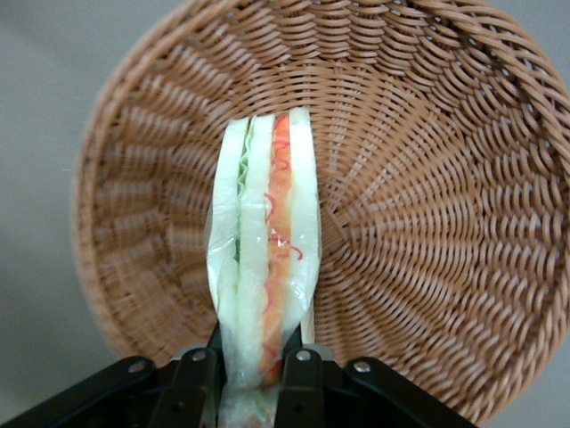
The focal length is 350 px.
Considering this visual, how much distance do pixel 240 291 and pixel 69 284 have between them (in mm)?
210

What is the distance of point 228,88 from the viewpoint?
0.730 feet

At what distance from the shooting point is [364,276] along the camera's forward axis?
23.9 cm

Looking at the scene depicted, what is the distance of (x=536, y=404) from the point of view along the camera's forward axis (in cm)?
26.0

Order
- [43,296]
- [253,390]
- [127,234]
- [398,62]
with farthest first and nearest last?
1. [43,296]
2. [127,234]
3. [398,62]
4. [253,390]

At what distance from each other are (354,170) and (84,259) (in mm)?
178

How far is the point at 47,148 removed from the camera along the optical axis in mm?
256

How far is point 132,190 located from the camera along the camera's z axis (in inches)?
8.76

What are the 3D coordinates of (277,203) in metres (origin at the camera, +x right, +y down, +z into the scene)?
(-0.004, -0.007, 0.154)

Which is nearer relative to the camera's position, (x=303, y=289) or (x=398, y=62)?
(x=303, y=289)

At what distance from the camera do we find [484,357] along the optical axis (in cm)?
21.1

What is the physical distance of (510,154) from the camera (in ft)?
0.642

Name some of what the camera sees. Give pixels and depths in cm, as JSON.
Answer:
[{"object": "sandwich", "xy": [264, 259], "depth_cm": 14.4}]

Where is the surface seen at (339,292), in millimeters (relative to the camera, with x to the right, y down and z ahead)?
(37, 52, 242)

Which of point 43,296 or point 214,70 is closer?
point 214,70

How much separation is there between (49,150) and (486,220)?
1.027 ft

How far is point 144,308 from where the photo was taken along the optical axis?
0.234 m

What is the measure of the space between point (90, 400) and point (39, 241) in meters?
0.228
